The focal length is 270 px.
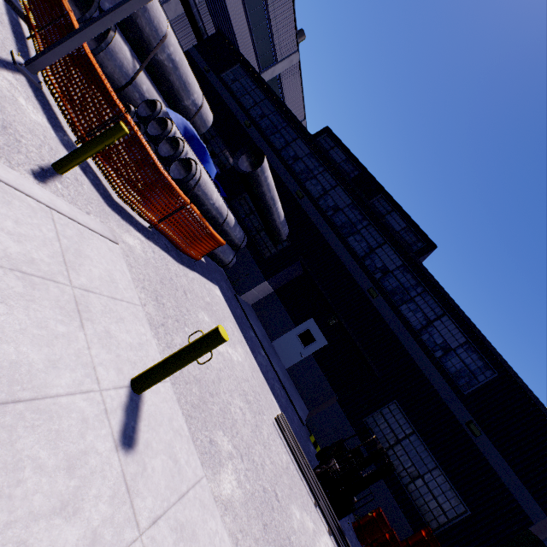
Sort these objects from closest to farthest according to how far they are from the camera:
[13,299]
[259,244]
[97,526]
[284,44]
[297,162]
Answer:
[97,526] < [13,299] < [259,244] < [297,162] < [284,44]

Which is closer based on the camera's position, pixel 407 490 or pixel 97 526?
pixel 97 526

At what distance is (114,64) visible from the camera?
951cm

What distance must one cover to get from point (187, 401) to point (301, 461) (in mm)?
4848

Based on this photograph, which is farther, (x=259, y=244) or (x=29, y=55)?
(x=259, y=244)

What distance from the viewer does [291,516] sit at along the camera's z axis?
208 inches

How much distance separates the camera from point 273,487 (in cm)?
532

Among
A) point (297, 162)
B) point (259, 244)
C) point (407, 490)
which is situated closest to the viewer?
point (407, 490)

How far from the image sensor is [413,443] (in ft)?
33.6

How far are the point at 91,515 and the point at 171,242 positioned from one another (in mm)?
6613

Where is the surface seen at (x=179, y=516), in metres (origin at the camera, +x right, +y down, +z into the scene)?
(-0.93, 2.41, 2.71)

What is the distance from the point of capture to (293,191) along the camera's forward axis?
14297mm

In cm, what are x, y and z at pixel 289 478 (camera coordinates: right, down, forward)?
(36, 472, 630)

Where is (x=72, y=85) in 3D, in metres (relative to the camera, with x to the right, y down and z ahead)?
(-4.35, -4.07, 5.91)

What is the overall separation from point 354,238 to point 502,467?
9976mm

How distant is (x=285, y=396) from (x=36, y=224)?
983cm

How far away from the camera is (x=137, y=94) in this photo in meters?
10.6

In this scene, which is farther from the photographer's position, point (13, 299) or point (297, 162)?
point (297, 162)

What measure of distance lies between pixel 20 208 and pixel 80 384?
214cm

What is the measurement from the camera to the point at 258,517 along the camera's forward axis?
13.9 feet

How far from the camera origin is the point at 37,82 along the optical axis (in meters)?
5.64

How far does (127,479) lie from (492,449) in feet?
40.4

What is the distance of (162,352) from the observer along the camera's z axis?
4391 mm
